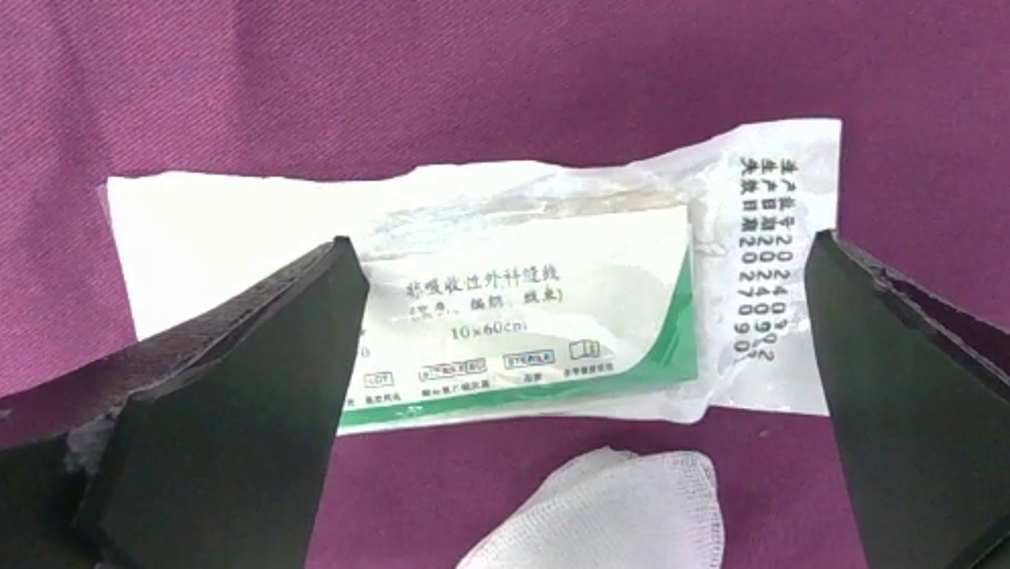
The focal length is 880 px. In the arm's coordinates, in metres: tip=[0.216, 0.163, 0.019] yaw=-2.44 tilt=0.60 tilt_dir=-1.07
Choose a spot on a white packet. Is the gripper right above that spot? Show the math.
White packet: at (210, 228)
Spot straight below the gripper: (577, 242)
Gap right in the picture ≈ -0.061 m
Gap up in the picture ≈ 0.005 m
Picture right, in the arm's axes = (cos(yaw), sin(yaw)) = (cos(-2.44), sin(-2.44)) = (-0.764, -0.645)
Picture up, in the arm's axes = (-sin(yaw), cos(yaw)) = (0.645, -0.764)
Move = gap right · picture right + gap up · picture up = -0.061 · (-0.764, -0.645) + 0.005 · (0.645, -0.764) = (0.050, 0.036) m
Goal = tip + move = (0.216, 0.163) + (0.050, 0.036) = (0.266, 0.199) m
Length of the move = √(0.050² + 0.036²) = 0.062 m
Lined up (within 0.02 m)? 0.062 ≥ 0.02, so no
